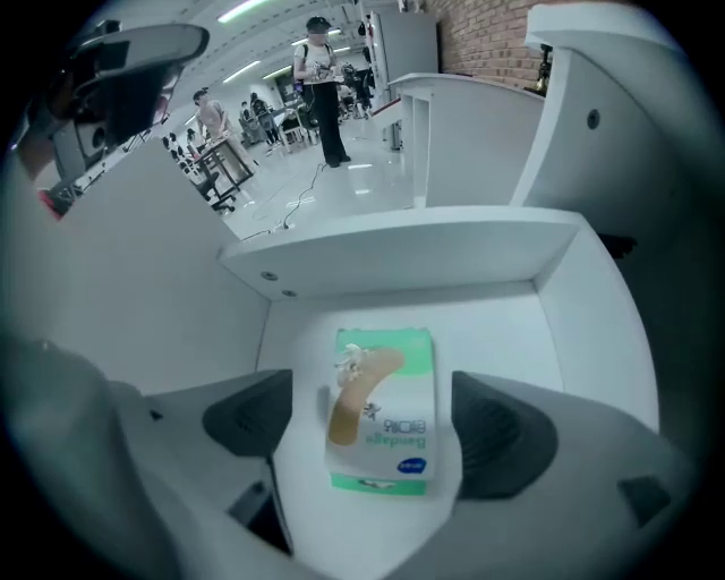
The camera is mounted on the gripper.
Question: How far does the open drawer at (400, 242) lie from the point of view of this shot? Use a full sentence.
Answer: The open drawer at (400, 242) sits 104 mm from the camera.

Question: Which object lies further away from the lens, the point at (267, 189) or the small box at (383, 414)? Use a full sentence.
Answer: Of the point at (267, 189) and the small box at (383, 414), the more remote from the camera is the point at (267, 189).

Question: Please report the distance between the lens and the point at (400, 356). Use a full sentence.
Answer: The point at (400, 356) lies at roughly 121 mm from the camera.

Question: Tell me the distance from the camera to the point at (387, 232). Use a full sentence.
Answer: Along the camera's viewing axis, the point at (387, 232) is 96 mm out.

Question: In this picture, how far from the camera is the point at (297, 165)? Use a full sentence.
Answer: The distance between the camera and the point at (297, 165) comes out to 1977 mm.

